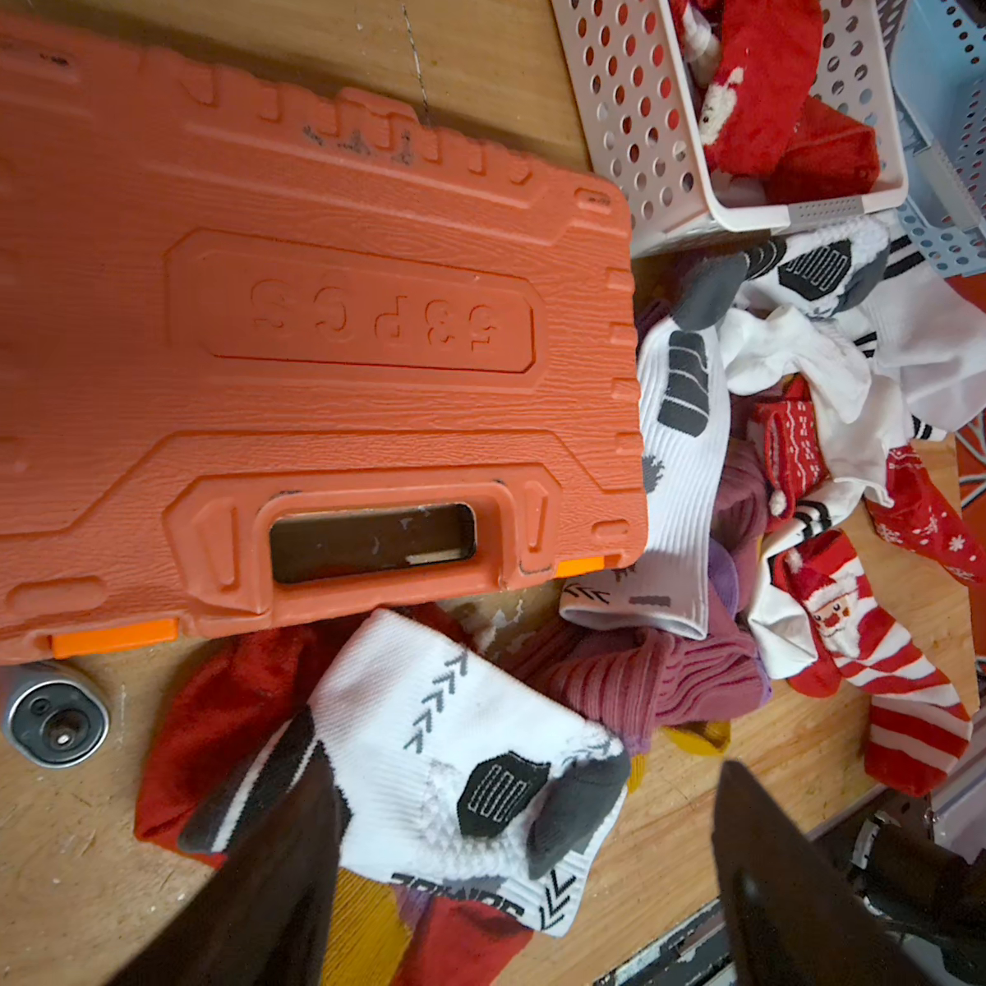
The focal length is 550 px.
1. right of the claw: the white basket @ (620, 39)? (yes/no)
yes
2. right of the claw: the white sock @ (653, 593)? (yes/no)
yes
3. Is the white basket @ (620, 39) higher or lower than the gripper's aim point in the wrist camera, and by what distance, in centimetres? Reply in plain English.
Jog 15.0 cm up.
4. How far ahead of the fingertips, in the direction they point, is the white sock @ (653, 593), in centimetres? Reply in plain English.
18.3 cm or so.
5. Robot self-check: advance 51 cm in gripper direction; still short of the white basket @ (620, 39)? (yes/no)
no
